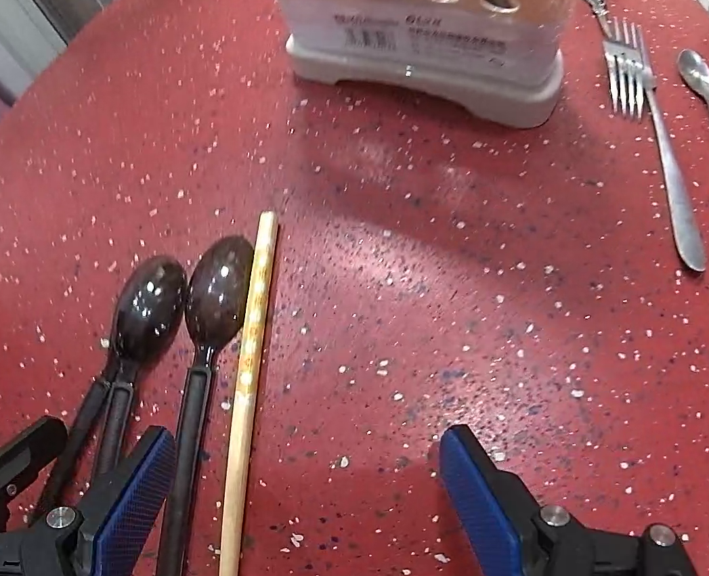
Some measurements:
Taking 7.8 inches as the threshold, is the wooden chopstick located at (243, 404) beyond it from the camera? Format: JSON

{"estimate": false}

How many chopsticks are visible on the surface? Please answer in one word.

One

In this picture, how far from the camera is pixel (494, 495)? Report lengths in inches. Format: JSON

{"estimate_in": 3.3}

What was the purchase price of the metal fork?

The photo cannot show that.

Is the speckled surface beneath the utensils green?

No, the speckled surface is red.

